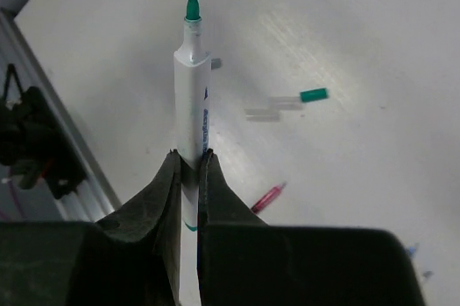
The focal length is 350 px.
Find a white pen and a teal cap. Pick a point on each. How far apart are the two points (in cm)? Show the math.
White pen: at (192, 59), depth: about 10.8 cm
Teal cap: at (194, 16), depth: about 10.3 cm
Gap across the image: about 1.3 cm
Depth gap = 10.8 - 10.3 = 0.5 cm
Distance = sqrt(gap across the image^2 + depth gap^2) = sqrt(1.3^2 + 0.5^2) = 1.4 cm
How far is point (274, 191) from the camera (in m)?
0.41
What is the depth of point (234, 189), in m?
0.44
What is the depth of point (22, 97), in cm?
59.7
